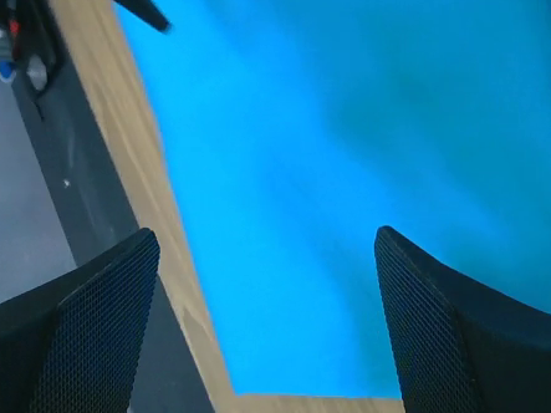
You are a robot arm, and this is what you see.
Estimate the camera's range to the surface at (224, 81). 0.231 meters
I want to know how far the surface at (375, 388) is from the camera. 0.224 meters
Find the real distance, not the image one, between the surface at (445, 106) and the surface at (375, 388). 0.128 meters
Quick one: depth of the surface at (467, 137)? 0.180 meters
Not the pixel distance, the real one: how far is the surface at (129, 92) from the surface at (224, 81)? 0.139 meters
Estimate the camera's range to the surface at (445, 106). 0.182 meters
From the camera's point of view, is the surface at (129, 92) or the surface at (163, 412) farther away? The surface at (163, 412)
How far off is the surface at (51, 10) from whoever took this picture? 0.402 meters
